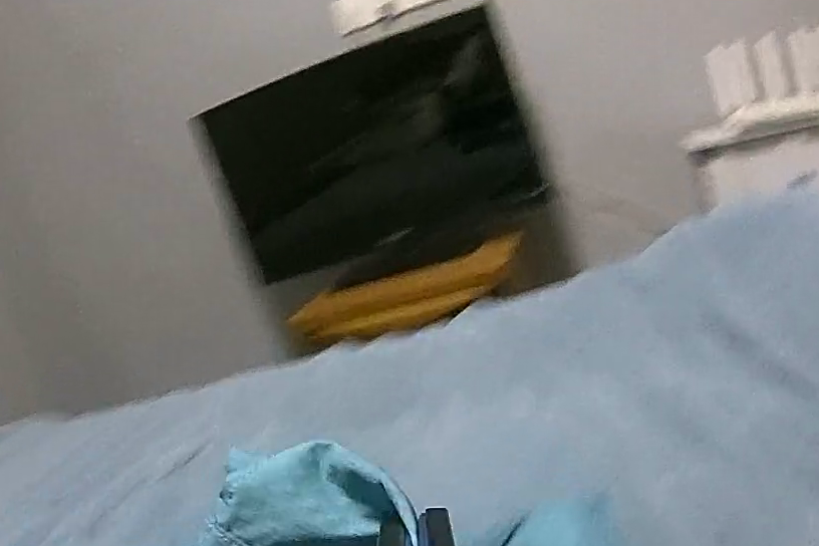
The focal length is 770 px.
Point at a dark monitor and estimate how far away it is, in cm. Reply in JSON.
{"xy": [402, 134], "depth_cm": 182.1}
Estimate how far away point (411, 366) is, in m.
0.819
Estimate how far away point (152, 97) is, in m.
2.132
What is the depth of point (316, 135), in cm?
186.0
